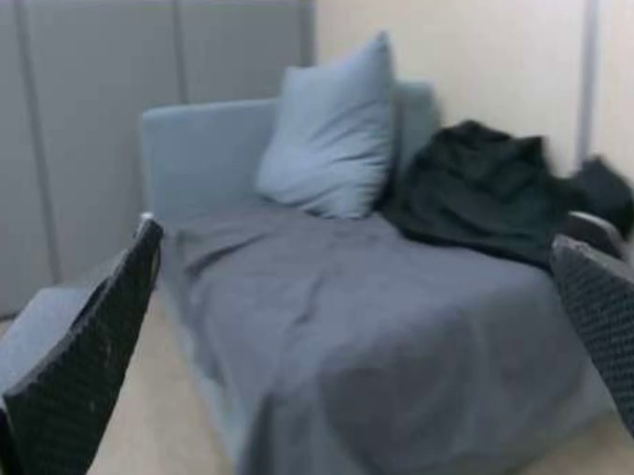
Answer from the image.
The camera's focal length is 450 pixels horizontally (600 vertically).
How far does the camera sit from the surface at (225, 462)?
91.2 centimetres.
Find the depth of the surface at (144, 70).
183.9 centimetres.
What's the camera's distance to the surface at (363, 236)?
103.3 centimetres.
